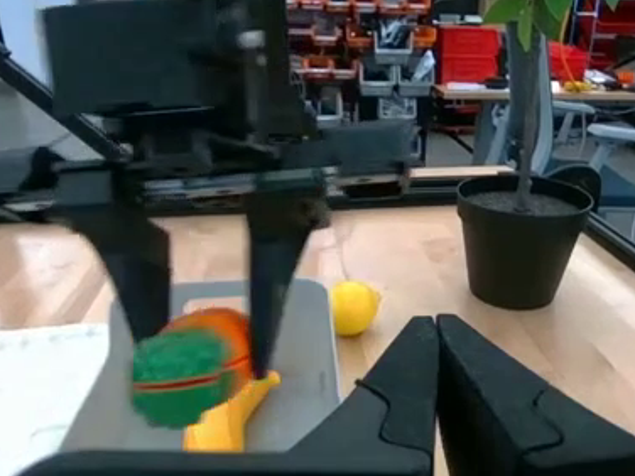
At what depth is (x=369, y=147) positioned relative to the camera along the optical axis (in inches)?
8.36

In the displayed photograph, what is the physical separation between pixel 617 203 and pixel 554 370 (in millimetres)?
1665

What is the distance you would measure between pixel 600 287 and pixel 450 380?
0.495m

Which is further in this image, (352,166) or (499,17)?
(499,17)

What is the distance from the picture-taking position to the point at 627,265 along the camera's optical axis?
21.54 inches

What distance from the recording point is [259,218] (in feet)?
0.722

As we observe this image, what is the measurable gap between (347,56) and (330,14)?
18.5 cm

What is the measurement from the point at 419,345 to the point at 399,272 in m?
0.469

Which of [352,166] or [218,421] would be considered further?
[218,421]

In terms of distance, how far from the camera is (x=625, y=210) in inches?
71.15

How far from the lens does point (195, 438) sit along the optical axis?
0.305 metres

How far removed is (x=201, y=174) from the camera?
0.773 feet

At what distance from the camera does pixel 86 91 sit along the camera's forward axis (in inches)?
7.06

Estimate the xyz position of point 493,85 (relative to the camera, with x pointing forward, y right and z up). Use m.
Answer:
(2.384, 0.794, 0.686)

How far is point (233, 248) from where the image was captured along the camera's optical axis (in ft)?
2.035

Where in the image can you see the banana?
(228, 416)

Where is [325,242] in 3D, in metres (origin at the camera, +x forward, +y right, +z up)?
(0.632, 0.011, -0.005)

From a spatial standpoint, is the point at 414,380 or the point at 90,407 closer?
the point at 414,380
